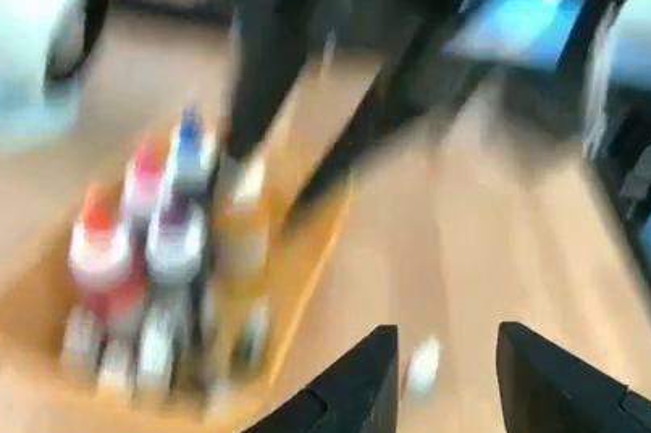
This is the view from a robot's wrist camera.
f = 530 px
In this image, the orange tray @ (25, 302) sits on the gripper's left.
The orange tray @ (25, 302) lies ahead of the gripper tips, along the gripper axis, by 144 mm.
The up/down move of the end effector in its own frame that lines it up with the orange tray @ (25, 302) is 57 mm down.
